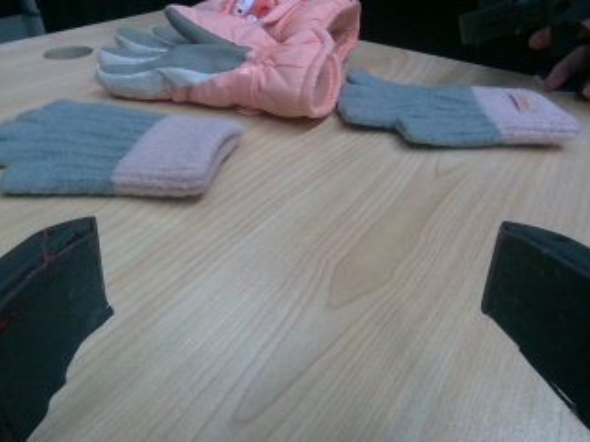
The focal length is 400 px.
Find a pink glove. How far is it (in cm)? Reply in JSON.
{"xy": [262, 74], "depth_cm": 27.6}
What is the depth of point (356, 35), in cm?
39.7
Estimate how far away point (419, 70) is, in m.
0.391
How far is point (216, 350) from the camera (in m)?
0.145
